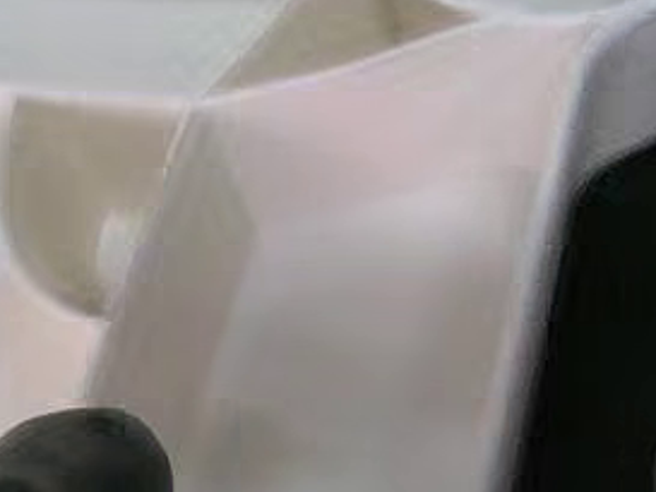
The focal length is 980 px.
the spot at pixel (354,241) observed depth: 140 millimetres
the spot at pixel (236,270) depth (from camera): 144 millimetres
real distance the spot at pixel (236,270) to the spot at pixel (10,92): 53 millimetres
distance from camera to the spot at pixel (287,229): 144 millimetres
